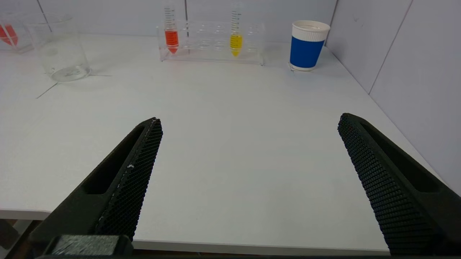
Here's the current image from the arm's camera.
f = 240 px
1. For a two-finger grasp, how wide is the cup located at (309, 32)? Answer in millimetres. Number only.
64
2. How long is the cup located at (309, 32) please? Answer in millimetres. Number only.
107
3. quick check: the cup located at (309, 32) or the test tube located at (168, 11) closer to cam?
cup
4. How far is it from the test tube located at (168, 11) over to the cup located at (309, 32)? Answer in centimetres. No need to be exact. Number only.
35
